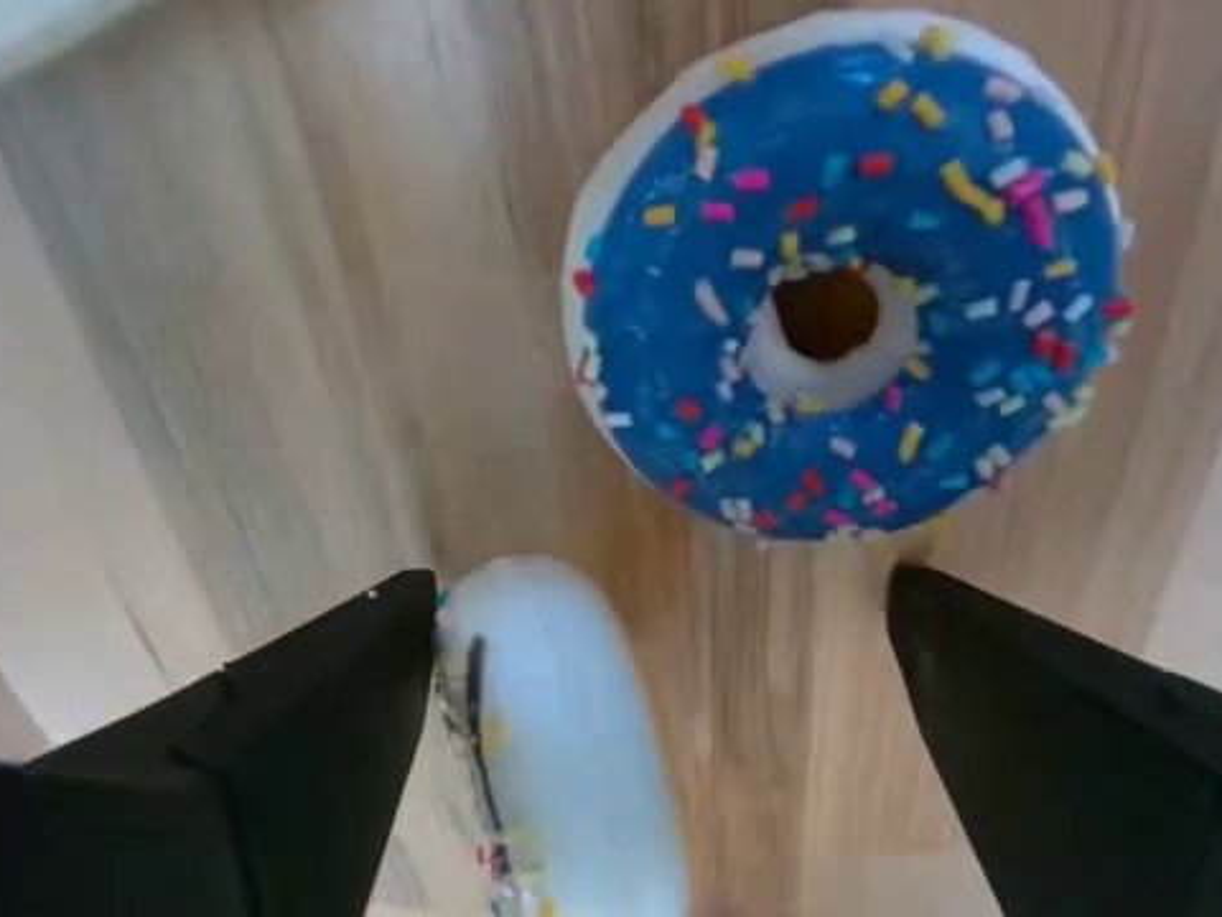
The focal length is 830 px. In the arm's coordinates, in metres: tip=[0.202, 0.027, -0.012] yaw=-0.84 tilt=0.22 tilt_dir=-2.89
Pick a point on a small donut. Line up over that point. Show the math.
Small donut: at (553, 739)
Going straight down, the gripper lands at: (676, 595)
Error right in the image ≈ -0.013 m
Error up in the image ≈ -0.006 m
Image right, in the arm's axes = (cos(yaw), sin(yaw)) = (cos(-0.84), sin(-0.84)) = (0.667, -0.745)
Image up, in the arm's axes = (-sin(yaw), cos(yaw)) = (0.745, 0.667)
Move = error right × image right + error up × image up = -0.013 × (0.667, -0.745) + (-0.006) × (0.745, 0.667) = (-0.013, 0.006) m
Goal = tip + move = (0.202, 0.027) + (-0.013, 0.006) = (0.189, 0.033) m
Length of the move = √((-0.013)² + 0.006²) = 0.014 m
Lined up already (within 0.02 m)? 0.014 < 0.02, so yes
